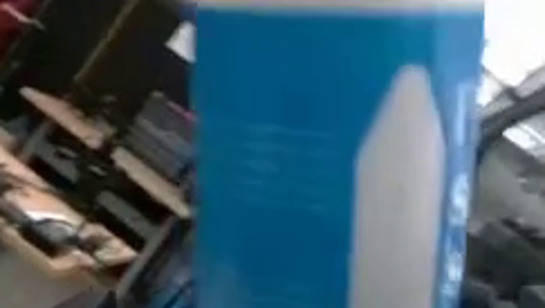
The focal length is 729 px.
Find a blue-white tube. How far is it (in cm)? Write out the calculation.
Location: (343, 214)
Edge pixels: (196, 199), (467, 199)
Apparent size = 467 - 196 = 271 px
Real size: about 4.0 cm
Depth = focal length * real size / apparent size = 729 * 4.0 / 271 = 10.8 cm
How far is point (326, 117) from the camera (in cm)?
9.7
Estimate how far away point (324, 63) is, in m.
0.096
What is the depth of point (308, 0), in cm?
9.4
